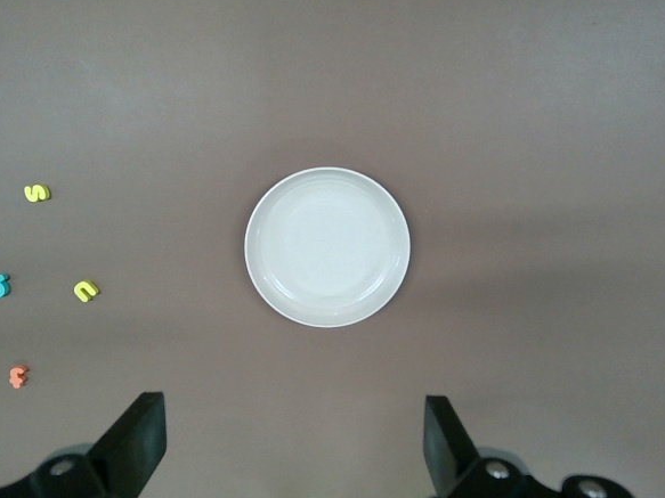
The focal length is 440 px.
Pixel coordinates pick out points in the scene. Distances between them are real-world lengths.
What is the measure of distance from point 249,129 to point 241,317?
238 mm

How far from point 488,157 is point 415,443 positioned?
39.8 centimetres

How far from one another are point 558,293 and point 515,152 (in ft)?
0.629

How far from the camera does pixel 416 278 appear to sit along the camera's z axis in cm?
56.2

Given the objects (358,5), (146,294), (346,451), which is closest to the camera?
(358,5)

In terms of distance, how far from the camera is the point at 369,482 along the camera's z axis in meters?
0.631

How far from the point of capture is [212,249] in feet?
1.812

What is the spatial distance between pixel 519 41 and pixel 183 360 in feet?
1.873

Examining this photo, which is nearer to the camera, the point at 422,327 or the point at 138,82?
the point at 138,82

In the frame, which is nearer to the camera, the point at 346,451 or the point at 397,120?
the point at 397,120

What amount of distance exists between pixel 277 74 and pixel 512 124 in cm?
28.1

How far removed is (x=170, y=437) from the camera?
61.5cm

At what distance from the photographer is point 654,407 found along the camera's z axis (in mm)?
603

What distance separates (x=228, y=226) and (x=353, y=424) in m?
0.319

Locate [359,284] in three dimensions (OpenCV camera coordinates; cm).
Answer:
(3.4, 4.5, 56.1)

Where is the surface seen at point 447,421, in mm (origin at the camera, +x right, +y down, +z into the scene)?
(33, 50, 128)

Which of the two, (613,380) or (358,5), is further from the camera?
(613,380)

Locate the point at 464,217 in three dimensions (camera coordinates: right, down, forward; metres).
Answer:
(0.162, -0.039, 0.543)

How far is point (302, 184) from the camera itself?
52.4 centimetres

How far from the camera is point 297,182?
520mm

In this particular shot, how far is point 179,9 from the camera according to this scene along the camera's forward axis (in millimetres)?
486

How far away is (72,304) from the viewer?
568 millimetres

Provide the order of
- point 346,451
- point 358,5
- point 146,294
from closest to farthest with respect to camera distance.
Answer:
point 358,5 → point 146,294 → point 346,451
